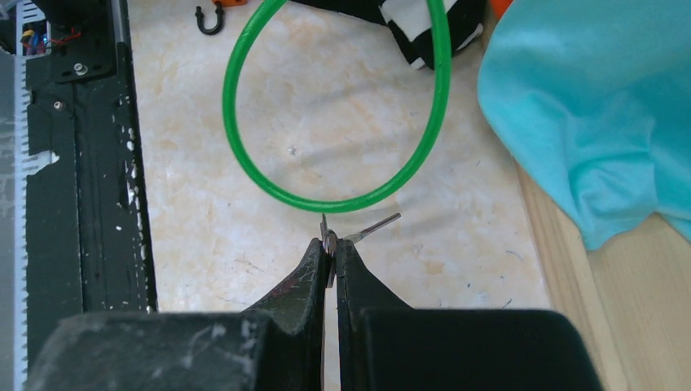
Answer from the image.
proximity winner the point at (532,63) vs the point at (367,170)	The point at (532,63).
nearer the camera, the point at (253,329) or the point at (186,192)	The point at (253,329).
point-to-point distance the point at (367,170)–the point at (209,127)	18.8cm.
